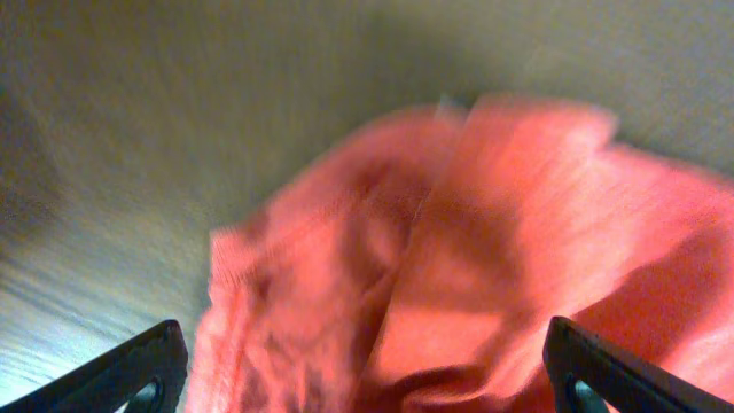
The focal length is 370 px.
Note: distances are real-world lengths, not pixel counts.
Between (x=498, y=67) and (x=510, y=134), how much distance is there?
0.030m

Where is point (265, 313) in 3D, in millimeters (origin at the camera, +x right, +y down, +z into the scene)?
(-41, 42, 147)

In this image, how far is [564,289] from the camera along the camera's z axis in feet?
0.502

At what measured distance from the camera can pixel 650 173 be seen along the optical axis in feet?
0.522

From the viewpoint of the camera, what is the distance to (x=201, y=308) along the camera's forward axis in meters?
0.146

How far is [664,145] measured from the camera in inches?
6.33

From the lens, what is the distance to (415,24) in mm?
160

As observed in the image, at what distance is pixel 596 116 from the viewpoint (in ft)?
0.525

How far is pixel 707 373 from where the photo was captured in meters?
0.154

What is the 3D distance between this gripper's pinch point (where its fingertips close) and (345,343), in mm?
57

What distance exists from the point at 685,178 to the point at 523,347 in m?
0.102

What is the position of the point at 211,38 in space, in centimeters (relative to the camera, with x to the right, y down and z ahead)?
(-6.6, -7.1, 15.5)

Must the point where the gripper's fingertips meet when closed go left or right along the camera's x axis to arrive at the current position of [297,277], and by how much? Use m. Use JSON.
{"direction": "left", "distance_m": 0.027}

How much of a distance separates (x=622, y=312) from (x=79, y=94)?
0.797 feet

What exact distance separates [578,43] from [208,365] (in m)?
0.206

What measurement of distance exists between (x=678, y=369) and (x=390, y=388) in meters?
0.120

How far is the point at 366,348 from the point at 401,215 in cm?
5.5

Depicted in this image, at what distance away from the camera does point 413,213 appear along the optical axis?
0.502 feet

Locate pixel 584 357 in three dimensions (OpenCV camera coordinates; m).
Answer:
(0.046, 0.032, 0.078)

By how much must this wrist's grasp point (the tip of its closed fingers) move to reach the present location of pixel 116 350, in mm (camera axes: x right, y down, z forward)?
(-51, -4, -20)

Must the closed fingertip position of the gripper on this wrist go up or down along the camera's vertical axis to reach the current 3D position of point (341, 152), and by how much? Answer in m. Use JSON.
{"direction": "up", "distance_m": 0.057}

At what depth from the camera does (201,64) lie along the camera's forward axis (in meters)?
0.154
